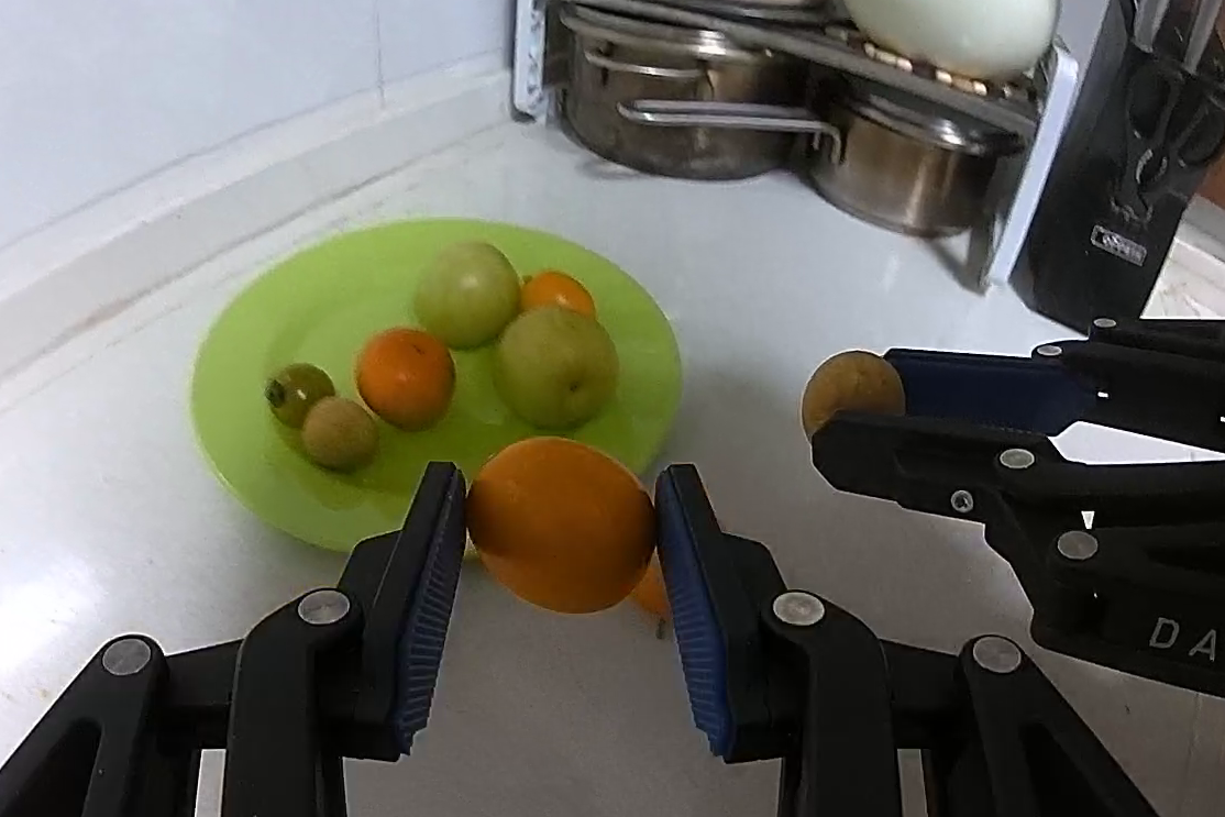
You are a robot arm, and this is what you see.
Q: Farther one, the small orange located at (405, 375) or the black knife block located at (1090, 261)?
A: Looking at the small orange located at (405, 375) and the black knife block located at (1090, 261), the one further back is the black knife block.
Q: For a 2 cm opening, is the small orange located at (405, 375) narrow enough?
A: No.
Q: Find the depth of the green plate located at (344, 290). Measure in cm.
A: The distance from the camera to the green plate located at (344, 290) comes out to 34.1 cm.
